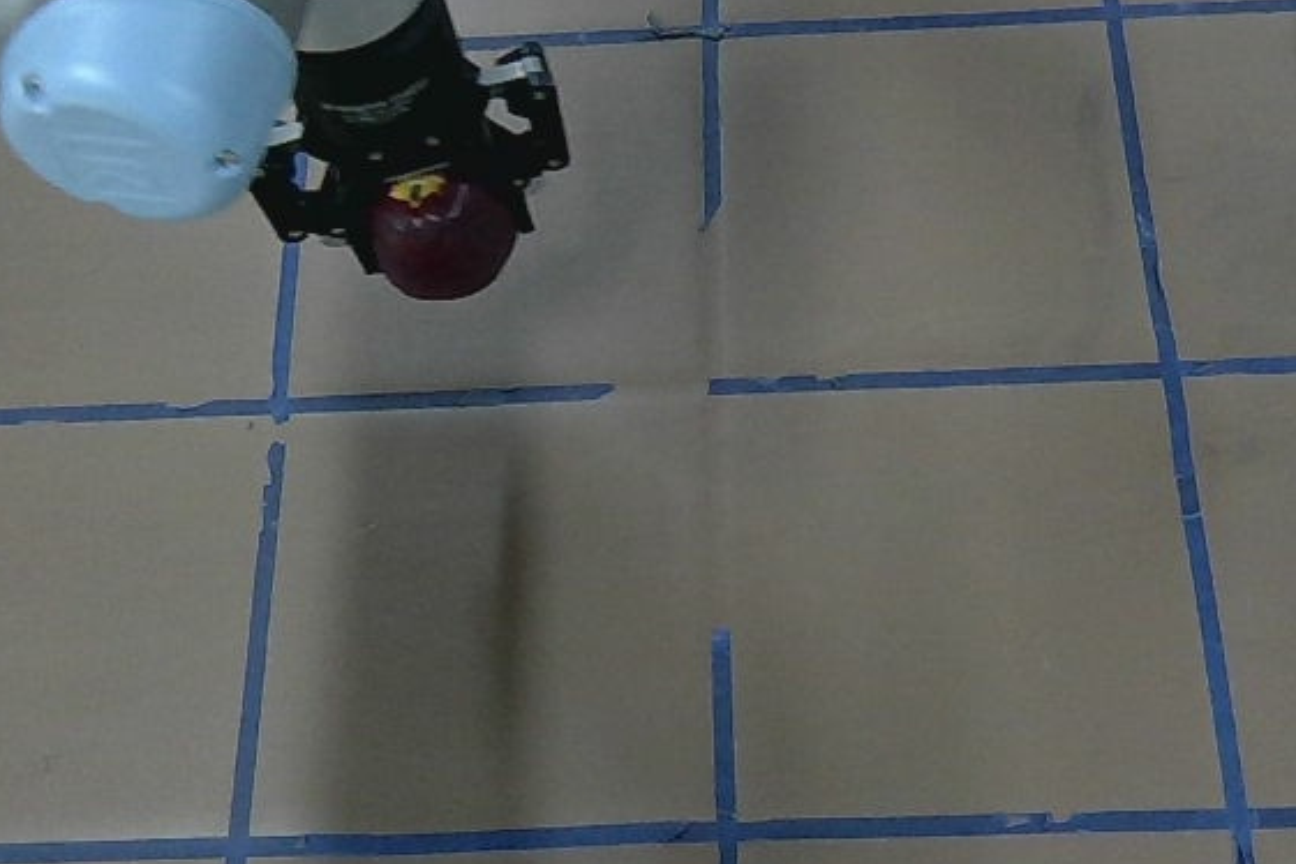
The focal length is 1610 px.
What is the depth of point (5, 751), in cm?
82.2
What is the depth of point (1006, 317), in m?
0.90
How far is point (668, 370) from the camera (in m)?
0.89
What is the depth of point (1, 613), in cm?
85.4
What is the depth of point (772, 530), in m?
0.84
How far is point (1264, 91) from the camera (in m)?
0.94
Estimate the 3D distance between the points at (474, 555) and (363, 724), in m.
0.10
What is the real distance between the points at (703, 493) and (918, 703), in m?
0.16
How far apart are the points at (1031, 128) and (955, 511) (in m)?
0.25
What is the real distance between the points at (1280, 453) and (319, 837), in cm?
53.3
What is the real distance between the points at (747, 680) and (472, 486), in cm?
18.3
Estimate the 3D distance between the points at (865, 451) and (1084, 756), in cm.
19.2
